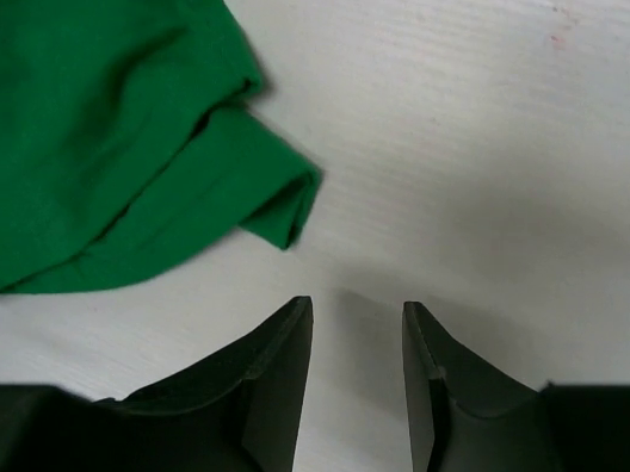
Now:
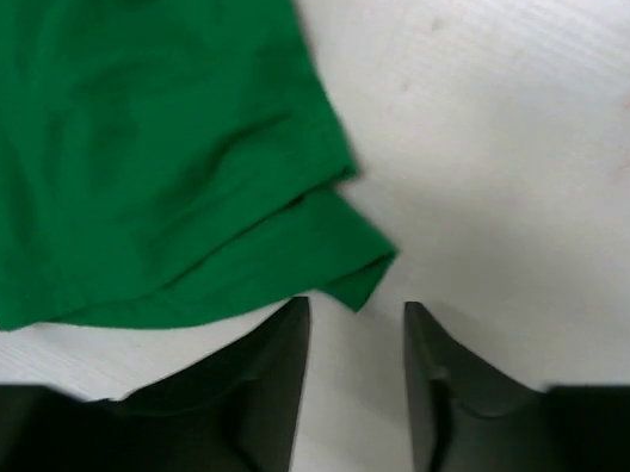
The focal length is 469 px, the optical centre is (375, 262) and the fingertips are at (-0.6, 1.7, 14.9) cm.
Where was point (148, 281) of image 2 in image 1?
[78, 237]
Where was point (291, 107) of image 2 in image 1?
[185, 21]
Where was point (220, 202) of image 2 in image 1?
[131, 138]
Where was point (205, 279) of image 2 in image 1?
[133, 227]
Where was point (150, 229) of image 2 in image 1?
[66, 178]
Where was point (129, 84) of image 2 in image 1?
[13, 17]
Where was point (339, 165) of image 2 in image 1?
[240, 77]
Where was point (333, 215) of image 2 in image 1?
[242, 137]
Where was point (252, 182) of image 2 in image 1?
[156, 111]
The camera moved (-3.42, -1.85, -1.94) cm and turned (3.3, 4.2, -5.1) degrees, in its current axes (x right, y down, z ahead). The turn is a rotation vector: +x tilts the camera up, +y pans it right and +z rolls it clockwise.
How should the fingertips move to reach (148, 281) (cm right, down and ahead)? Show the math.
Same point in image 1: (78, 237)
Lens distortion: small
Corrected for the turn = (78, 237) rotated by (-3.3, -4.2, 5.1) degrees = (31, 234)
Parallax in x = 31 − 148 = -117 px
Pixels from centre = 31 − 375 = -344 px
Depth = (focal length × move right − pixels from centre × move ahead) / parallax = (469 × (-3.42) − (-344) × (-1.94)) / (-117) = (-1603.98 − 667.36) / (-117) = -2271.34 / (-117) = 19.4 cm
Right of the camera = (x − centre x) × depth / focal length = (148 − 375) × 19.4 / 469 = -9.4 cm
Down from the camera = (y − centre y) × depth / focal length = (281 − 262) × 19.4 / 469 = 0.8 cm
Offset = (right, down, depth) − fingertips = (-9.4, 0.8, 19.4) − (-0.6, 1.7, 14.9) = (-8.8, -0.9, 4.5) cm
Between the fingers? no
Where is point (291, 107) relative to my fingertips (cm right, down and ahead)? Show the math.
Same point in image 1: (185, 21)
Lens distortion: small
Corrected for the turn = (185, 21) rotated by (-3.3, -4.2, 5.1) degrees = (171, 30)
Parallax in x = 171 − 291 = -120 px
Pixels from centre = 171 − 375 = -204 px
Depth = (focal length × move right − pixels from centre × move ahead) / parallax = (469 × (-3.42) − (-204) × (-1.94)) / (-120) = (-1603.98 − 395.76) / (-120) = -1999.74 / (-120) = 16.7 cm
Right of the camera = (x − centre x) × depth / focal length = (291 − 375) × 16.7 / 469 = -3.0 cm
Down from the camera = (y − centre y) × depth / focal length = (107 − 262) × 16.7 / 469 = -5.5 cm
Offset = (right, down, depth) − fingertips = (-3.0, -5.5, 16.7) − (-0.6, 1.7, 14.9) = (-2.4, -7.2, 1.8) cm
Between the fingers? no
